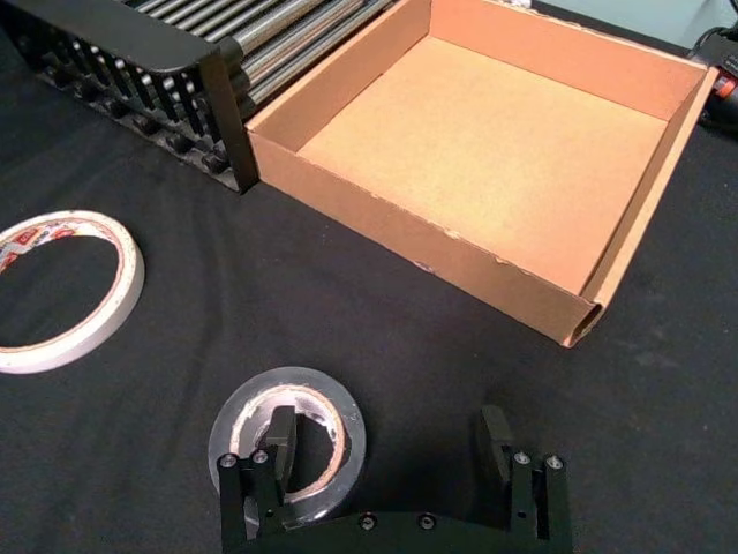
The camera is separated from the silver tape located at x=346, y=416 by 18.7 centimetres.
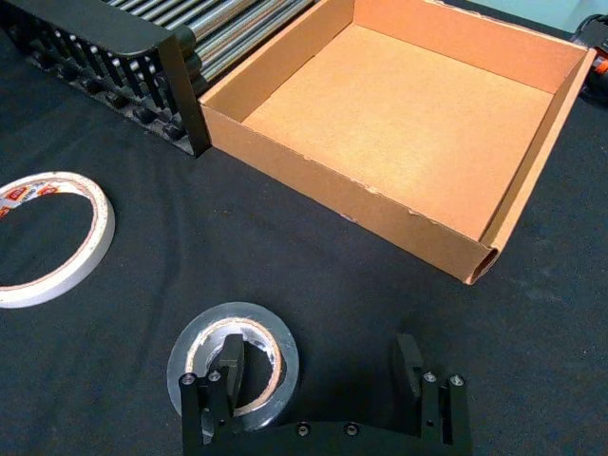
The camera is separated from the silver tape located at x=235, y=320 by 19.1 centimetres.
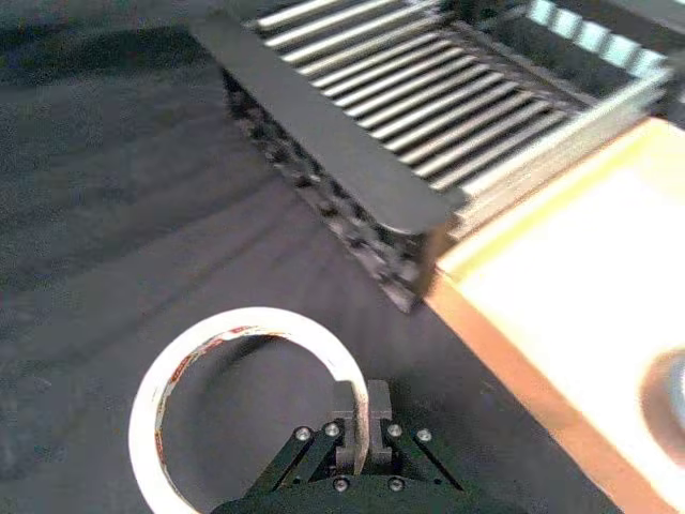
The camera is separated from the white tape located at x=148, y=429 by 16.9 centimetres.
